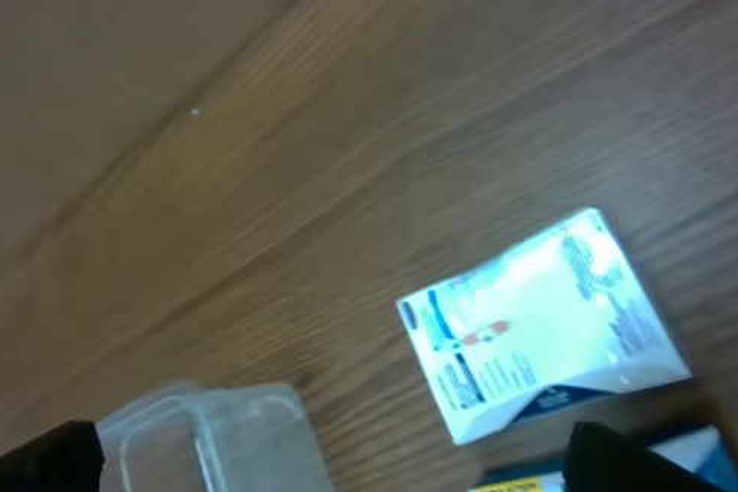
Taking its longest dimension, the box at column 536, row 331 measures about 0.107 m.
